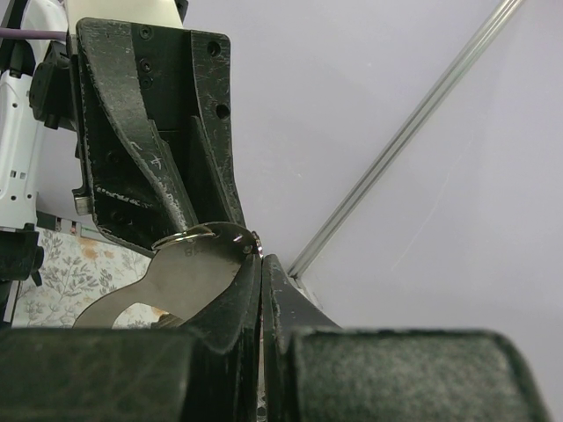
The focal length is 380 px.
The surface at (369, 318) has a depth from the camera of 0.937 m.
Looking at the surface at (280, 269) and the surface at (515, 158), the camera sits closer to the surface at (280, 269).
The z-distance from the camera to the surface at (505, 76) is 0.846 m.
